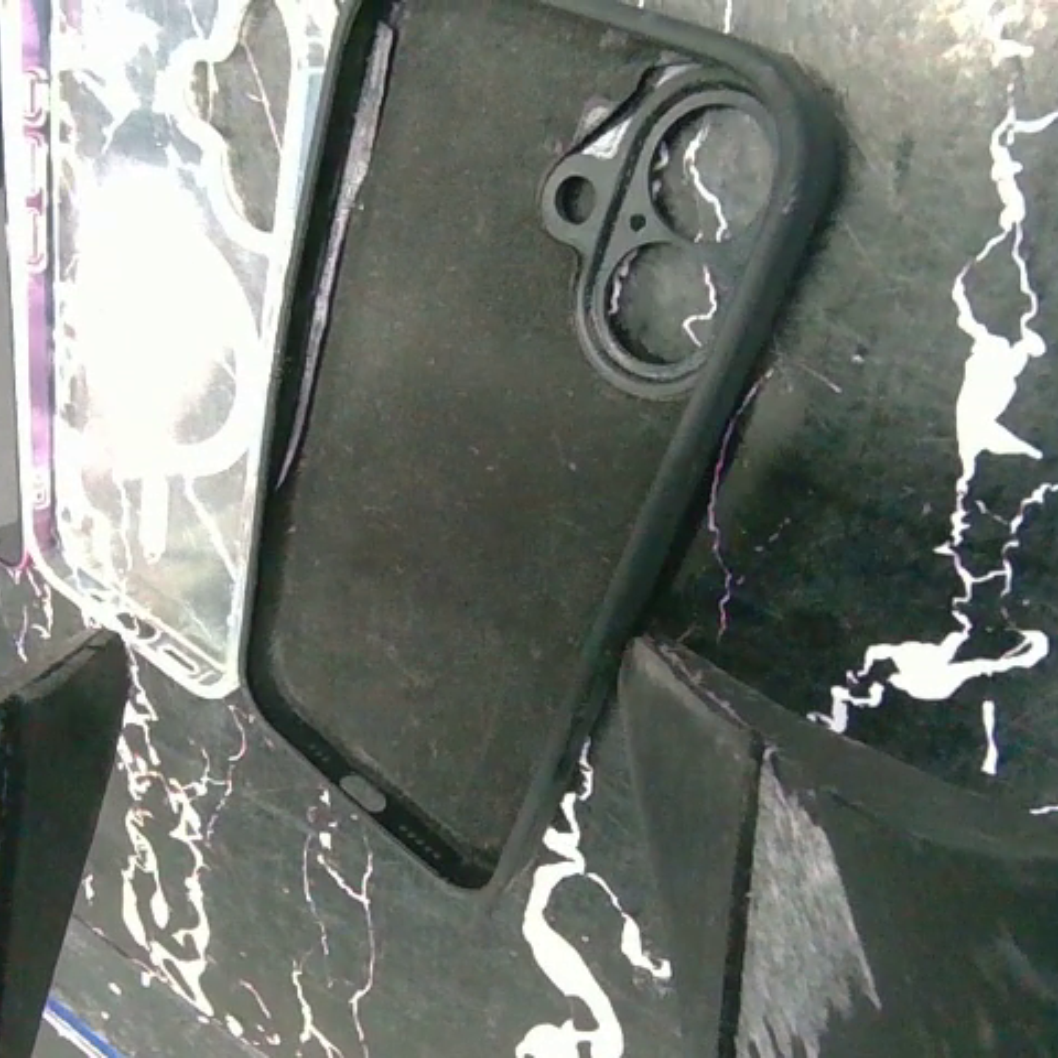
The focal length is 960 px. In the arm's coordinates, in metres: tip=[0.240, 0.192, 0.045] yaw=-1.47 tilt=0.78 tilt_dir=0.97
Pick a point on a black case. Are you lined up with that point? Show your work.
Black case: pixel (490, 474)
Where the gripper would land if lowered vertically: (475, 583)
Offset right in the image ≈ 0.003 m
Offset up in the image ≈ 0.022 m
Image right, in the arm's axes = (cos(yaw), sin(yaw)) = (cos(-1.47), sin(-1.47)) = (0.101, -0.995)
Image up, in the arm's axes = (-sin(yaw), cos(yaw)) = (0.995, 0.101)
Move = offset right × image right + offset up × image up = 0.003 × (0.101, -0.995) + 0.022 × (0.995, 0.101) = (0.022, -0.001) m
New position = tip + move = (0.240, 0.192) + (0.022, -0.001) = (0.262, 0.191) m
Distance to move = √(0.022² + (-0.001)²) = 0.022 m
Lined up (within 0.02 m)? 0.022 ≥ 0.02, so no
